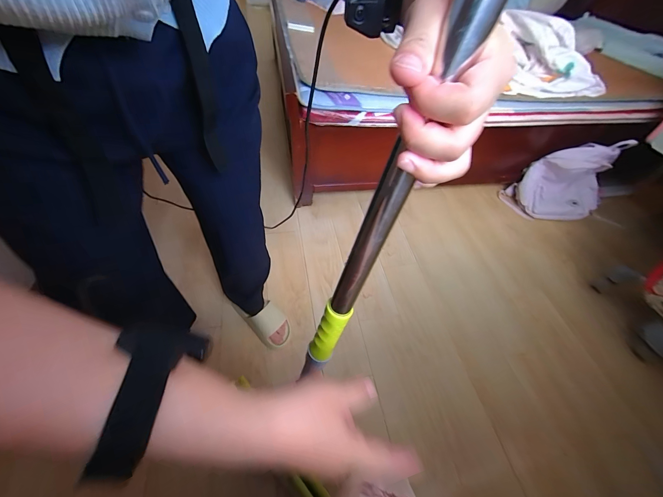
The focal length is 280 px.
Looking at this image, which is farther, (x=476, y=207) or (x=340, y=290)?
(x=476, y=207)

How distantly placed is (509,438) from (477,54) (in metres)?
0.970

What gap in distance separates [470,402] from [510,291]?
1.553 ft

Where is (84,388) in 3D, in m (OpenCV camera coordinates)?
(-0.122, 0.069, 0.138)

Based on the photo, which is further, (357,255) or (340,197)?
(340,197)

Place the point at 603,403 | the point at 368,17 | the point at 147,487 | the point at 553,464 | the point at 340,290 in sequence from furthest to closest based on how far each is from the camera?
the point at 603,403 → the point at 553,464 → the point at 147,487 → the point at 340,290 → the point at 368,17

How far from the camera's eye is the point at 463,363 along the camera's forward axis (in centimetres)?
89.9

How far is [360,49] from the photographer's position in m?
1.408

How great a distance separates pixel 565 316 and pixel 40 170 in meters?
1.414

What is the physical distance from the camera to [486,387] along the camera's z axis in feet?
2.823

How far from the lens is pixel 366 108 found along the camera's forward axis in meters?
0.925

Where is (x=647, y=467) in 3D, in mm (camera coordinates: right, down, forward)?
(807, 559, 715)

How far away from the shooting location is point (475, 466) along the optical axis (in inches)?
27.99

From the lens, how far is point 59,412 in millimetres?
130

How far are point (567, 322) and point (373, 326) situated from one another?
28.48 inches

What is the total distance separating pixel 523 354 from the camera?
0.928m

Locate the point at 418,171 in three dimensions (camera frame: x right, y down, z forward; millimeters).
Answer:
(53, -47, 171)

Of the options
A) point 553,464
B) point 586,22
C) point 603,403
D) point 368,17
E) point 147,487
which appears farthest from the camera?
point 586,22

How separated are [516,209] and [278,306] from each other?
1230 mm

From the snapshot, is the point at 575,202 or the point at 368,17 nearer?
the point at 368,17

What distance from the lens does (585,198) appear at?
1.251 meters

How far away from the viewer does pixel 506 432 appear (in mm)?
779

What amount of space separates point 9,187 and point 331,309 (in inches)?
15.35
